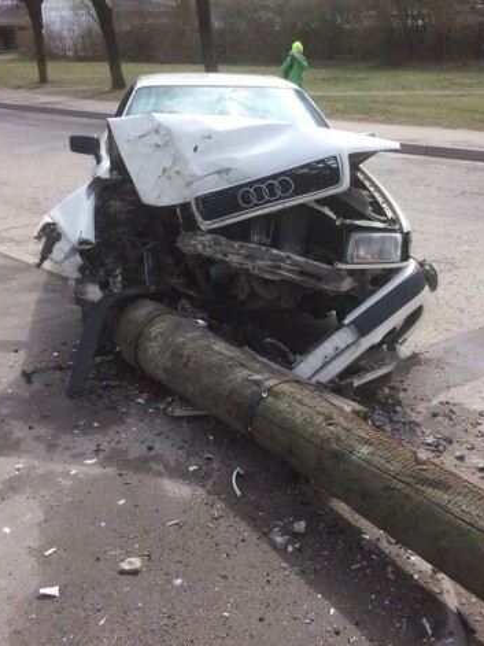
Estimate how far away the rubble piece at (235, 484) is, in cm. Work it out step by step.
Opposite edges: (239, 466), (236, 497)
Actual size ≈ 15.7 cm
Size in the image = √((239 − 236)² + (497 − 466)²) = 31 px
Focal length ≈ 780 px
Distance from the camera = focal length × actual size ÷ size in the image = 780 × 15.7 ÷ 31 = 395.0 cm
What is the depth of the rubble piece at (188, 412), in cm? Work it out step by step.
Opposite edges: (168, 412), (207, 411)
Actual size ≈ 22.8 cm
Size in the image = √((207 − 168)² + (412 − 411)²) = 39 px
Distance from the camera = focal length × actual size ÷ size in the image = 780 × 22.8 ÷ 39 = 456.0 cm
